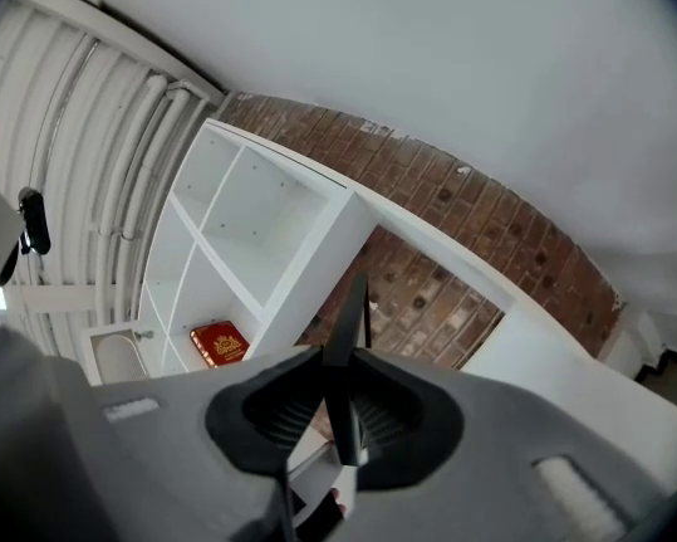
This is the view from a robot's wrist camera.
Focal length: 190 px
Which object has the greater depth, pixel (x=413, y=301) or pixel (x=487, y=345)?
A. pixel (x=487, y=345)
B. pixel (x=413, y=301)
B. pixel (x=413, y=301)

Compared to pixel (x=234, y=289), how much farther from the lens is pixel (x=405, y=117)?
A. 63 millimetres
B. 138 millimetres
A. 63 millimetres

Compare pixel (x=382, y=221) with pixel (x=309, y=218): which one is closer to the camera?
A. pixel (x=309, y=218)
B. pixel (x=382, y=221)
B. pixel (x=382, y=221)

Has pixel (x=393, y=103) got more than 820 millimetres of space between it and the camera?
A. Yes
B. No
B. No

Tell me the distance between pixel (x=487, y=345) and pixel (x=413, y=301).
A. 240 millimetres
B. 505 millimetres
A. 240 millimetres

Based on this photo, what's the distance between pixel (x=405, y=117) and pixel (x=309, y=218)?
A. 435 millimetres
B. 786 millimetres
A. 435 millimetres

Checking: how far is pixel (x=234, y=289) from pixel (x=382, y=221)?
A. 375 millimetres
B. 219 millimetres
A. 375 millimetres

